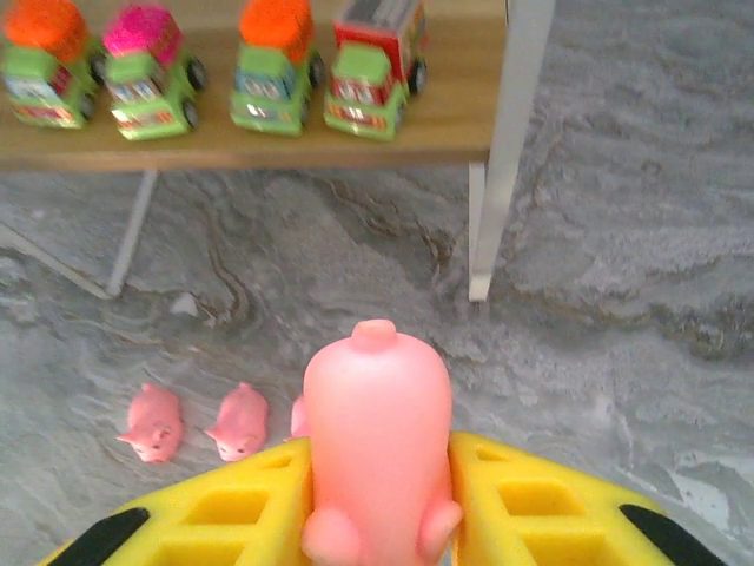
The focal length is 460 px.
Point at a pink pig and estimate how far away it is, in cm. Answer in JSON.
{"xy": [156, 427], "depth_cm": 29.0}
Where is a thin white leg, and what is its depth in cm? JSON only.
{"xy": [530, 22], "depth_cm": 12.8}
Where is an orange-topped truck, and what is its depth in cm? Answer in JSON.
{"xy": [280, 65], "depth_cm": 17.4}
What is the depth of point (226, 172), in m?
0.399
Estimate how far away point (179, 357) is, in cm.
33.5
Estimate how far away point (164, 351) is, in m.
0.338
